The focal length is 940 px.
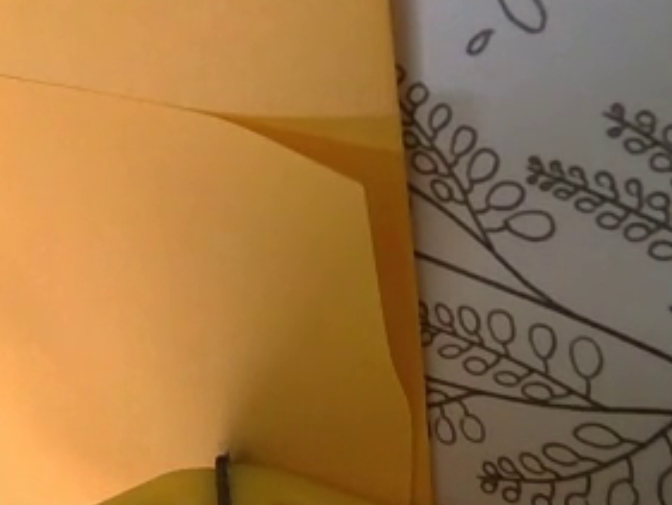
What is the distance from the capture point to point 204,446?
3.69 inches

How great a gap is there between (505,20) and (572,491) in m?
0.037

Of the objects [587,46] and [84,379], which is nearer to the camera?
[587,46]

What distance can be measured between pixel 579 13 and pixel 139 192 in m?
0.042

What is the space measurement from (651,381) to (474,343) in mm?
13

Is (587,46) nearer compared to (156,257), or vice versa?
(587,46)

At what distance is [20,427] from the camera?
0.356ft

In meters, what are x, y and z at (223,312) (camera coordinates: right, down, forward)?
(-0.010, 0.005, 0.085)

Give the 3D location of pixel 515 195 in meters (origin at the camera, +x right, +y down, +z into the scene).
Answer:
(0.013, -0.004, 0.069)

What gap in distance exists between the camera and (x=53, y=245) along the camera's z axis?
3.68 inches

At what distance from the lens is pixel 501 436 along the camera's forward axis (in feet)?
0.257

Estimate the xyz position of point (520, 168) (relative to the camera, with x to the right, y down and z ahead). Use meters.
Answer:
(0.013, -0.006, 0.068)

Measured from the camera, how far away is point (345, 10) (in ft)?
0.226

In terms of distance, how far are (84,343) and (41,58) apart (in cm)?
3.0

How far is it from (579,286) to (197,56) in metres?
0.035

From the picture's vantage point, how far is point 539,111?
0.066 metres

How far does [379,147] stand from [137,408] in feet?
0.137

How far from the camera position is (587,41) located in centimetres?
6.3

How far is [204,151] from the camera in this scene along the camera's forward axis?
7.9 cm

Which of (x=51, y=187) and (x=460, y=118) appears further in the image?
(x=51, y=187)

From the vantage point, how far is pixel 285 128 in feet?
0.246
